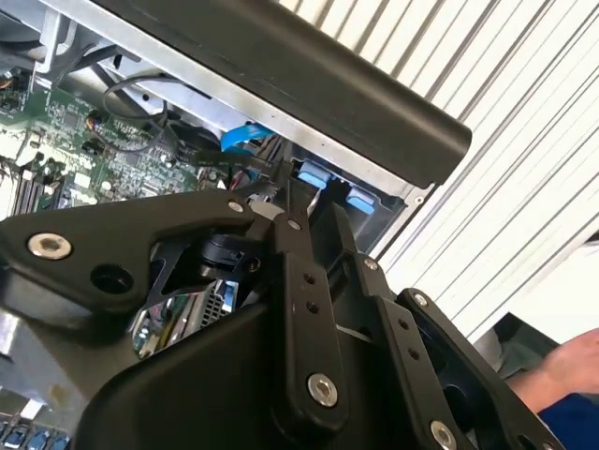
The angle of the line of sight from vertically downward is 30 degrees.
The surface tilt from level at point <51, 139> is 3 degrees.
